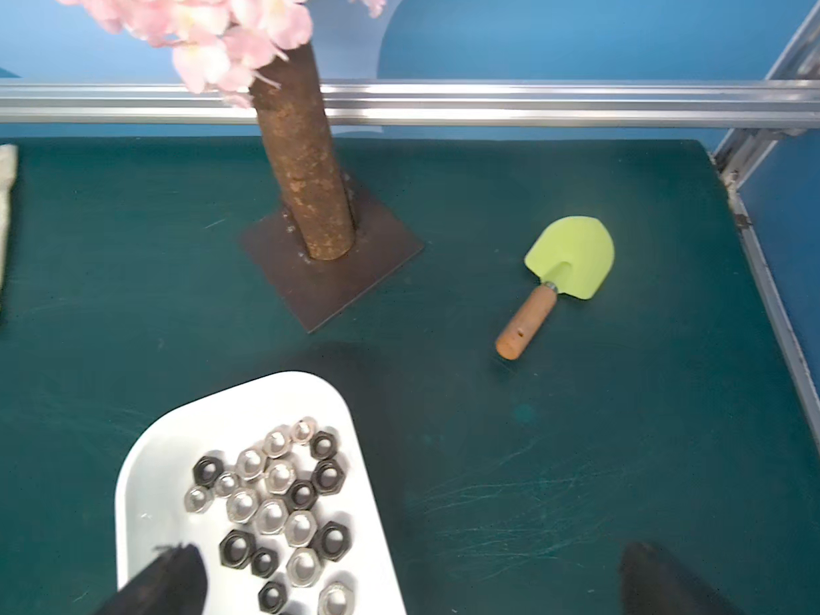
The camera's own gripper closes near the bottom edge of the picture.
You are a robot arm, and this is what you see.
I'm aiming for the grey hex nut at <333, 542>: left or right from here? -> left
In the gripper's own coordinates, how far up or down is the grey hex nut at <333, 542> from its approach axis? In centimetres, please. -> 20.2 centimetres down
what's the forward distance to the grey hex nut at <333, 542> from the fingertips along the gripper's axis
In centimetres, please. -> roughly 18.0 centimetres
